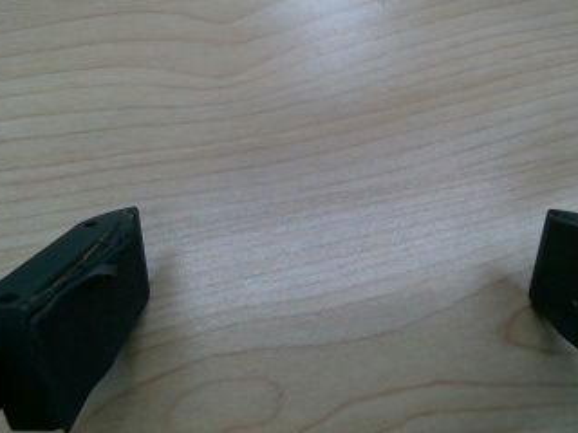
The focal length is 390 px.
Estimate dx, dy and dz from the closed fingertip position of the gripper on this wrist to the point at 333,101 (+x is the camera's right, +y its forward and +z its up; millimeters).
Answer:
(1, 9, 37)

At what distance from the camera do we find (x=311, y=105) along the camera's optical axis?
120mm

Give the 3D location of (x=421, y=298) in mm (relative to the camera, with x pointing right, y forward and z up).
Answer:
(33, 96, -20)

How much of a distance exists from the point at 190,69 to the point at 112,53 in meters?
0.03

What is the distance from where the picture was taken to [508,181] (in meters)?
0.11

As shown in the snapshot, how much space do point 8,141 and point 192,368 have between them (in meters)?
0.09

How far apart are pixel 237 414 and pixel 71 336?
4.2 cm

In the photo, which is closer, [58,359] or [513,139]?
[58,359]

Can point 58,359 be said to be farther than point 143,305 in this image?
No

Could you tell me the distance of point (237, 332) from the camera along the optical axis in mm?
94

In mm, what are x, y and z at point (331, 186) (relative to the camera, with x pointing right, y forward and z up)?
(12, 109, 8)

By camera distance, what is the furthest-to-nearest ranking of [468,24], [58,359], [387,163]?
[468,24], [387,163], [58,359]

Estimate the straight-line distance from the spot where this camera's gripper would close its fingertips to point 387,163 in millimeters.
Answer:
23

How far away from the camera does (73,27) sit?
0.448 feet

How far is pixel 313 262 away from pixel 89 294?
52 mm

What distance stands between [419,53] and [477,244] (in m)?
0.07

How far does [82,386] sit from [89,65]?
105 millimetres

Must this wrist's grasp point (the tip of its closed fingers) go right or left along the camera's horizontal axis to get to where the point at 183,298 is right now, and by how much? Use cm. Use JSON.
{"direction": "left", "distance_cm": 3.9}

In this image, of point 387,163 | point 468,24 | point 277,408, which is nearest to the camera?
point 277,408

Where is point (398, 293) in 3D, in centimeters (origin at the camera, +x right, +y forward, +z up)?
(2.7, 9.6, -1.9)

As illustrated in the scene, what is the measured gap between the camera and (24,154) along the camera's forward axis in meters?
0.12

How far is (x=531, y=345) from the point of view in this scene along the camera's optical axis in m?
0.09

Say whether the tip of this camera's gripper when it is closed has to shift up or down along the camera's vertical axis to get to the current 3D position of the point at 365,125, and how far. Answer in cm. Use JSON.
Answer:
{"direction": "up", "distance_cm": 2.9}

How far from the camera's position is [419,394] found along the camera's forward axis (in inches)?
3.43

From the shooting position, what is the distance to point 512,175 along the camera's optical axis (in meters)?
0.11

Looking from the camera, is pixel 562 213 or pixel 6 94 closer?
pixel 562 213

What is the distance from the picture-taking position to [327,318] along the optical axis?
9.5 centimetres
